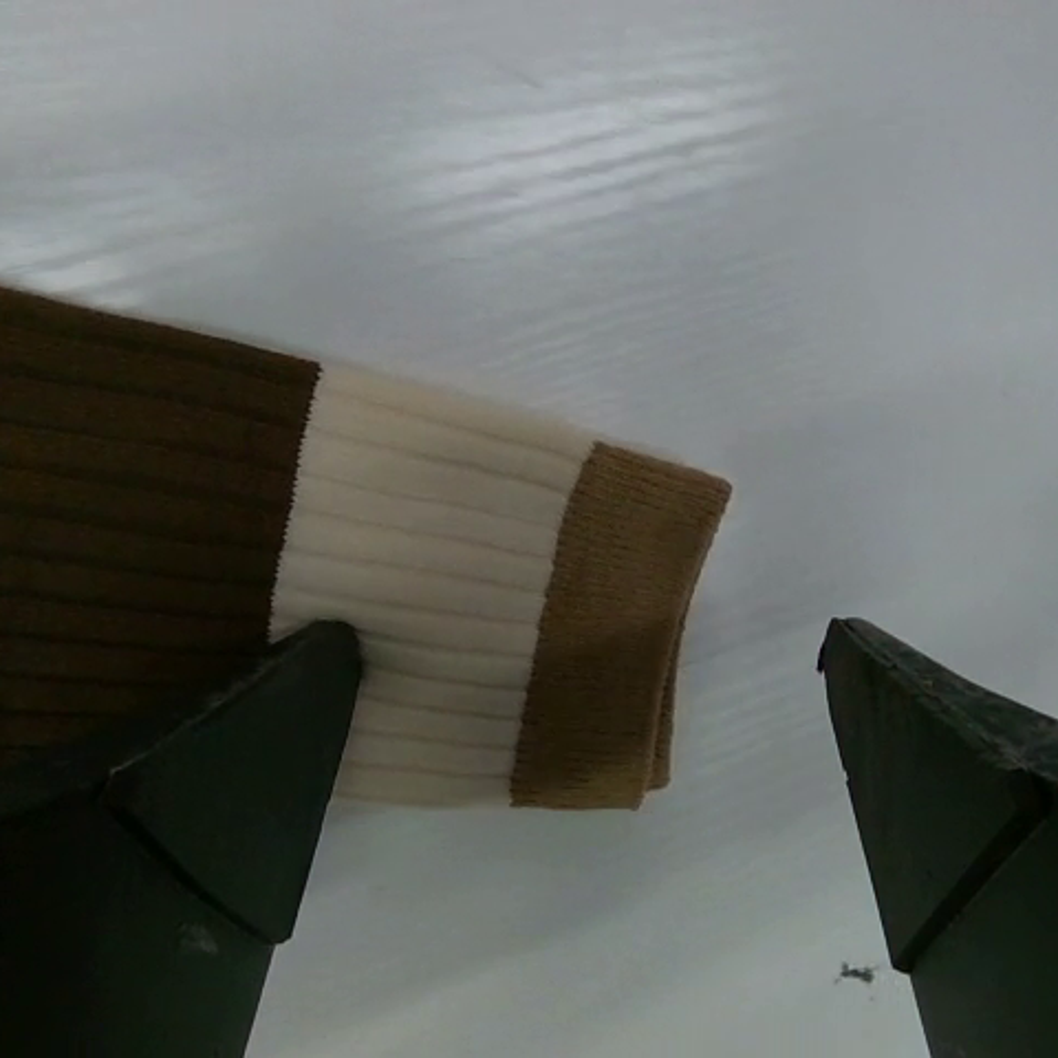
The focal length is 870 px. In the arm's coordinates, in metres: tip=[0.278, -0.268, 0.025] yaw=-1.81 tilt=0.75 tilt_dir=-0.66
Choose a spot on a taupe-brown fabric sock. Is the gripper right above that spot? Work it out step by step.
Taupe-brown fabric sock: at (142, 497)
Where the gripper would land: (563, 613)
Gap right in the picture ≈ -0.068 m
Gap up in the picture ≈ 0.027 m
Picture right, in the arm's axes = (cos(yaw), sin(yaw)) = (cos(-1.81), sin(-1.81)) = (-0.237, -0.972)
Picture up, in the arm's axes = (-sin(yaw), cos(yaw)) = (0.972, -0.237)
Move = gap right × picture right + gap up × picture up = -0.068 × (-0.237, -0.972) + 0.027 × (0.972, -0.237) = (0.042, 0.060) m
New position = tip + move = (0.278, -0.268) + (0.042, 0.060) = (0.320, -0.208) m
Length of the move = √(0.042² + 0.060²) = 0.073 m
Lined up (within 0.02 m)? 0.073 ≥ 0.02, so no
